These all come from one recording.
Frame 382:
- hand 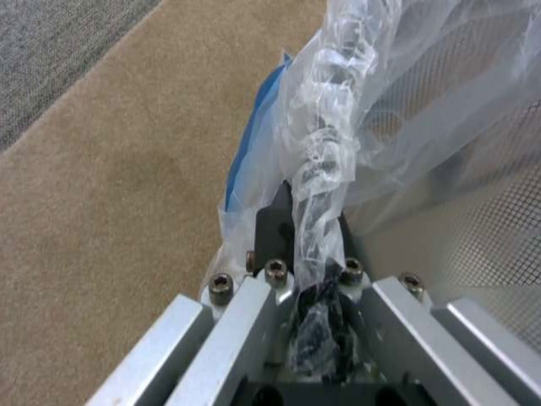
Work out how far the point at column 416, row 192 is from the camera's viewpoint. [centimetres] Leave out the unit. 22.5
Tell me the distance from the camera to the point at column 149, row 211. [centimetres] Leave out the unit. 37.3
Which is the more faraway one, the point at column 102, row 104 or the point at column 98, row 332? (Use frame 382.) point at column 102, row 104
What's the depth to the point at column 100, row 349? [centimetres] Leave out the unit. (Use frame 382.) 31.5
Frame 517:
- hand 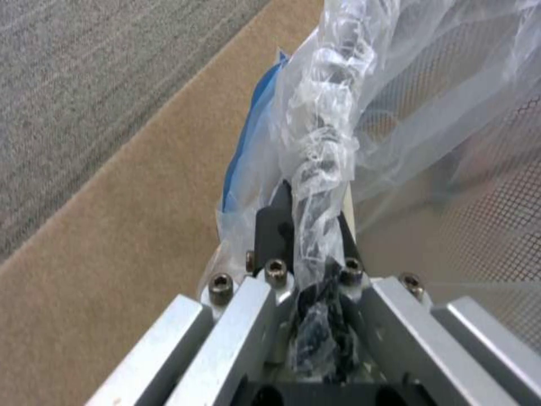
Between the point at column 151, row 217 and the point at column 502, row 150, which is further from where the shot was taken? point at column 151, row 217
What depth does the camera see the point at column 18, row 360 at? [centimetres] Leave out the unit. 31.7
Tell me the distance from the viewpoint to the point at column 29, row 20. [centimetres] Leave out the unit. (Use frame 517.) 46.4
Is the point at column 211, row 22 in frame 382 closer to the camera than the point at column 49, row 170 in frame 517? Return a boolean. false
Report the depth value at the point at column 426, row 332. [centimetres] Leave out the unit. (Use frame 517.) 7.1
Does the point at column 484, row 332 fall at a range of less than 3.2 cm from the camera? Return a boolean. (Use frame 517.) false
